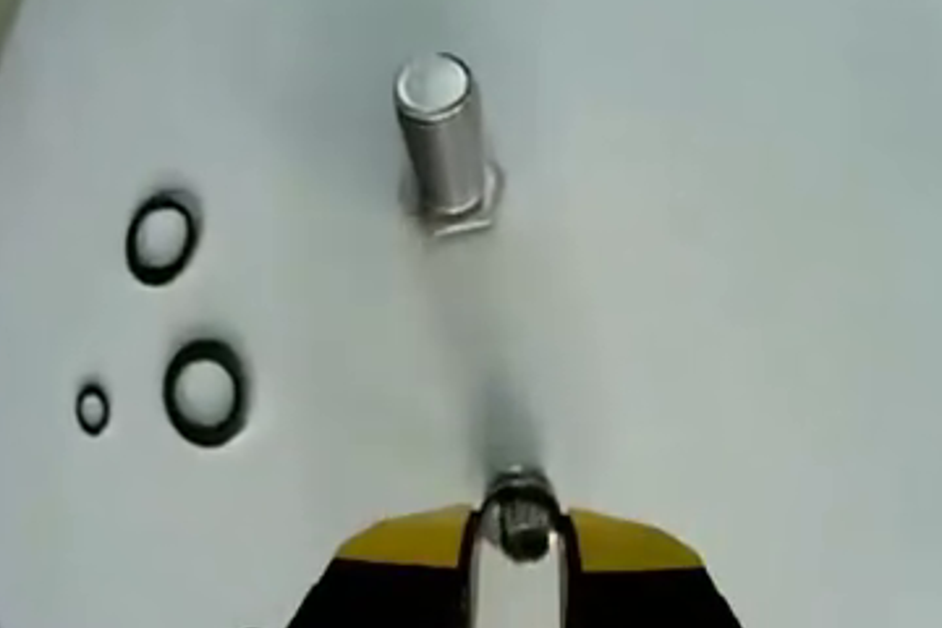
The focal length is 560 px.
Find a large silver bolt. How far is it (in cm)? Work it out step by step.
Pixel: (456, 184)
Opposite edges: (407, 149), (484, 137)
Apparent size = √((484 − 407)² + (149 − 137)²) = 78 px
True size ≈ 1.9 cm
Depth = focal length × true size ÷ apparent size = 560 × 1.9 ÷ 78 = 13.6 cm
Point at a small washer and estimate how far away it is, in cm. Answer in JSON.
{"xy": [205, 351], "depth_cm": 16.5}
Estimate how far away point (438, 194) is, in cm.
15.4
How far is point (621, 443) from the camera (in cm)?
16.1
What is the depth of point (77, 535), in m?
0.15
